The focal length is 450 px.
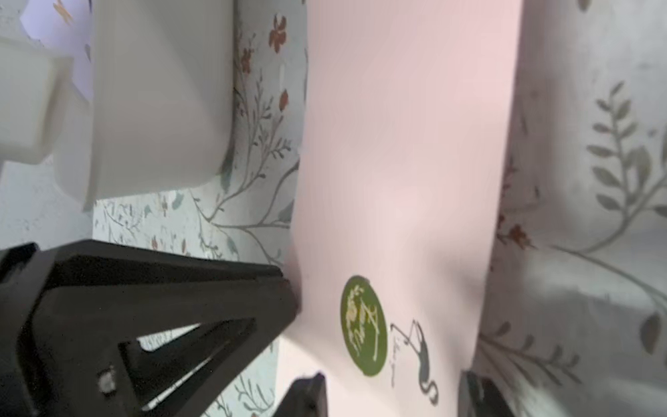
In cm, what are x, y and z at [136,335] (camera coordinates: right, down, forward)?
(-5.8, 3.4, 14.8)

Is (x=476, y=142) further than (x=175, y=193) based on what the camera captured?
No

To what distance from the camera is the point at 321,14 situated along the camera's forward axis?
6.41 inches

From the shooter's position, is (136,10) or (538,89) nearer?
(538,89)

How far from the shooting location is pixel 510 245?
0.105 meters

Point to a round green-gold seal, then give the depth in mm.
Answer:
(364,325), 152 mm

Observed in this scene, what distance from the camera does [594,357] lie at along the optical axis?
9.0cm

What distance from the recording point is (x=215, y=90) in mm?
223

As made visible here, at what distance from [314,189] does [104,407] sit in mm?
88

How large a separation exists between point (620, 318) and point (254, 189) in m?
0.173

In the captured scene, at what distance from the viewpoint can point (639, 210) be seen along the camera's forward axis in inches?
3.14

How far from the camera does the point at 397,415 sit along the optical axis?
14.2cm

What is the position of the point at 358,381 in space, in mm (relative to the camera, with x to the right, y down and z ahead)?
(9, 53, 157)

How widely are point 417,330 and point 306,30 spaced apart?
116 mm

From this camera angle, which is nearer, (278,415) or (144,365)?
(278,415)

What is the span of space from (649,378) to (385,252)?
7.4cm

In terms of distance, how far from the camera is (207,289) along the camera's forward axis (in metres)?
0.161

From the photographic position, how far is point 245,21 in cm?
22.7
